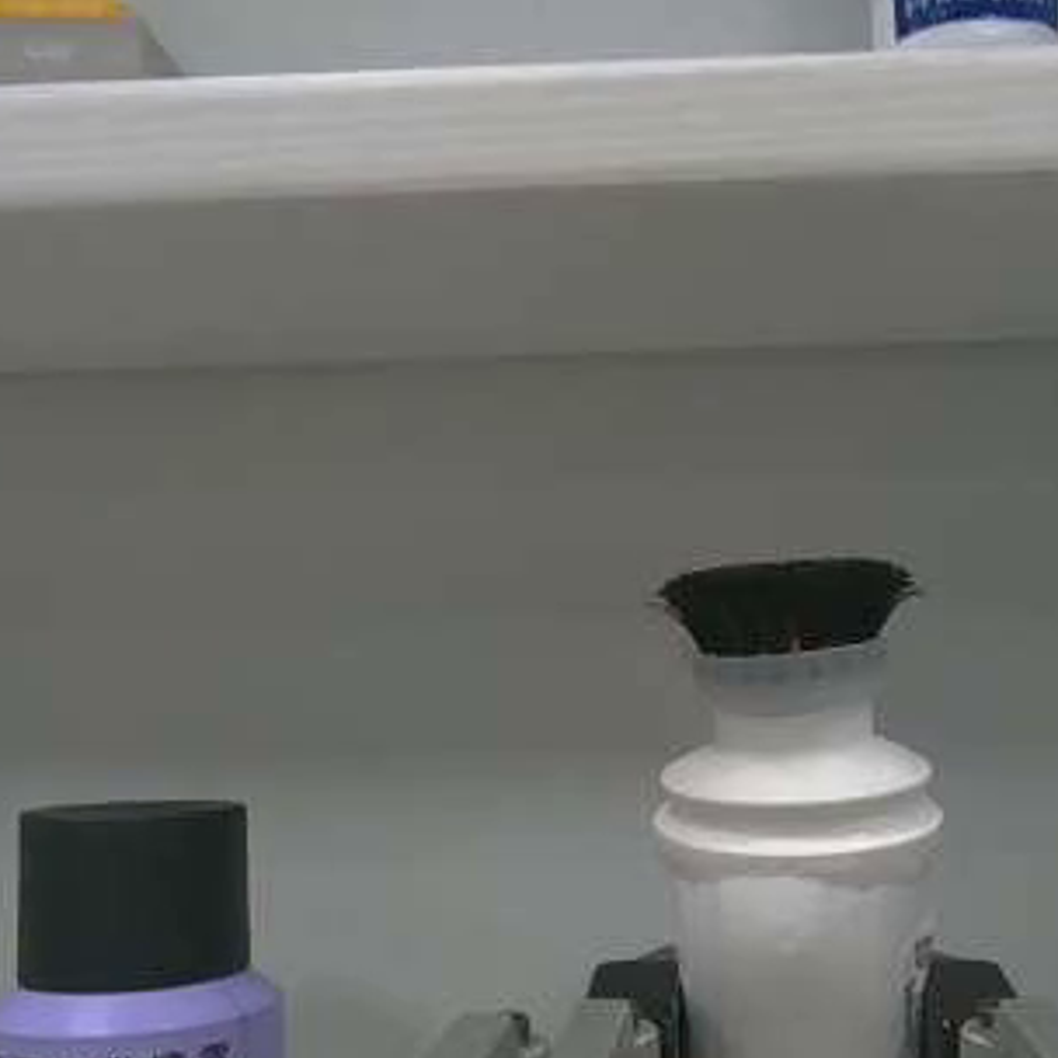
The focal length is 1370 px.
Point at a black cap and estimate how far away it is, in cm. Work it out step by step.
Position in the image: (130, 885)
Endpoints: (129, 806), (135, 990)
Apparent size = √((135 - 129)² + (990 - 806)²) = 184 px
True size ≈ 2.8 cm
Depth = focal length × true size / apparent size = 1370 × 2.8 / 184 = 20.8 cm
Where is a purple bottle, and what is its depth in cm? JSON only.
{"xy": [137, 1049], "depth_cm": 20.0}
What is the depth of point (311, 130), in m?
0.185
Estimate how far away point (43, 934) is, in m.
0.204
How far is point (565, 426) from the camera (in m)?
0.277
